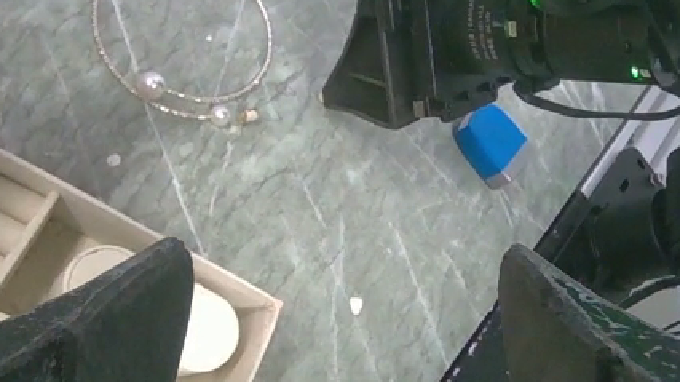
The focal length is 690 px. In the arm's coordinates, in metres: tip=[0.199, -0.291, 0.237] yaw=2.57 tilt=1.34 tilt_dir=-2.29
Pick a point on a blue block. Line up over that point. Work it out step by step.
Blue block: pixel (489, 138)
Spot straight below the gripper: (106, 372)
Gap right in the image ≈ 0.225 m
Gap up in the image ≈ 0.175 m
Image right, in the arm's axes = (cos(yaw), sin(yaw)) = (cos(2.57), sin(2.57)) = (-0.841, 0.541)
Image up, in the arm's axes = (-sin(yaw), cos(yaw)) = (-0.541, -0.841)
Move = gap right * image right + gap up * image up = 0.225 * (-0.841, 0.541) + 0.175 * (-0.541, -0.841) = (-0.284, -0.025) m
New position = tip + move = (0.199, -0.291) + (-0.284, -0.025) = (-0.085, -0.316) m
Length of the move = sqrt((-0.284)^2 + (-0.025)^2) = 0.285 m
Lined up to begin with (within 0.02 m)? 0.285 >= 0.02, so no
